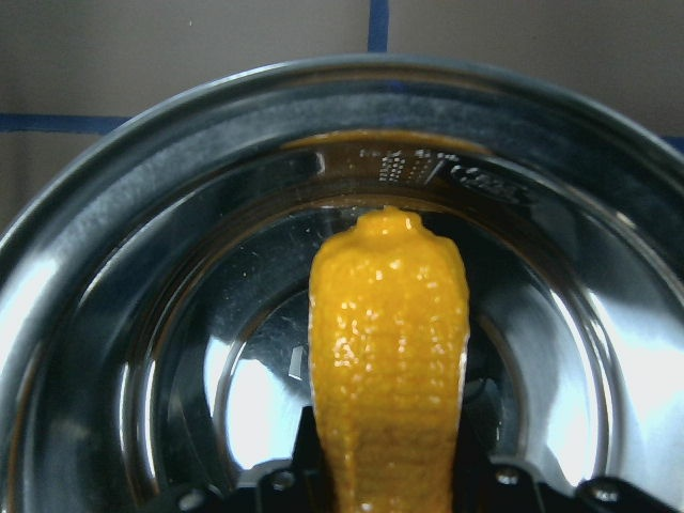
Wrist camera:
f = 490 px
### in gripper-cam coordinates, is the corn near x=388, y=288 an up move or a down move? Answer in a sentence.
In this camera frame, the fingers aim at the corn once they move up.

### What's the distance from my viewpoint to the corn? Answer in a sentence.
The distance from the camera to the corn is 130 mm.

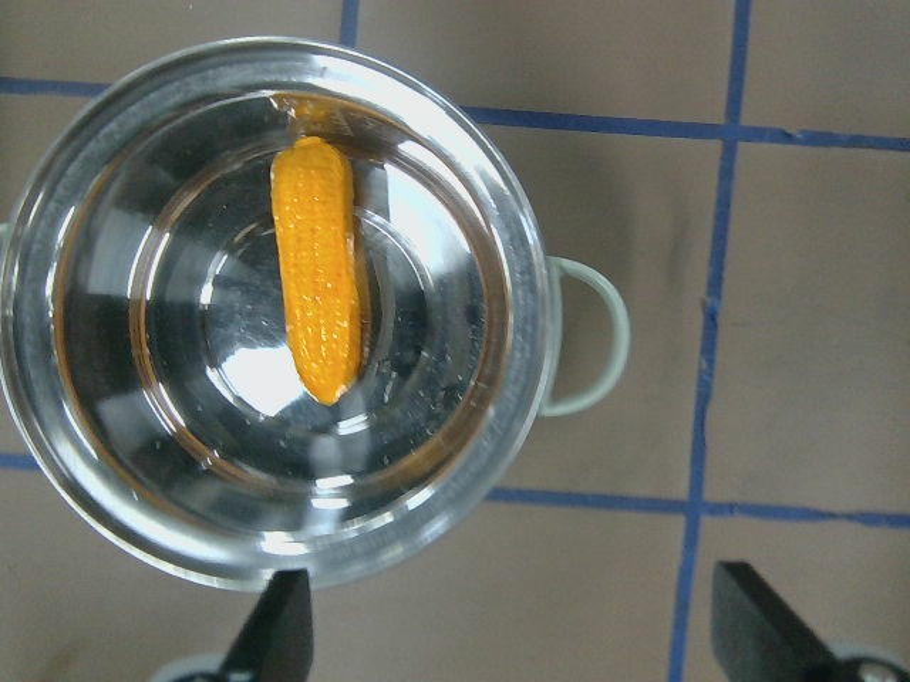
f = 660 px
### in gripper-cam coordinates, is the corn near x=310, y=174 an up move or a down move? Answer in a sentence.
In this camera frame, the fingers aim at the corn once they move up.

### What's the distance from my viewpoint to the corn? Answer in a sentence.
The distance from the camera to the corn is 323 mm.

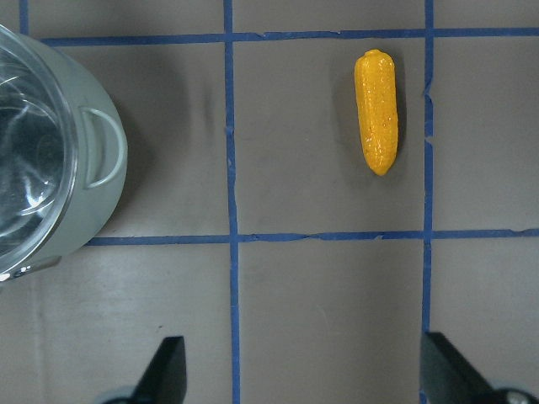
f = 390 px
### in gripper-cam coordinates, is the corn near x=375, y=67 an up move or a down move? Answer in a sentence.
In this camera frame, the fingers aim at the corn once they move up.

### What's the distance from my viewpoint to the corn? Answer in a sentence.
The distance from the camera to the corn is 424 mm.

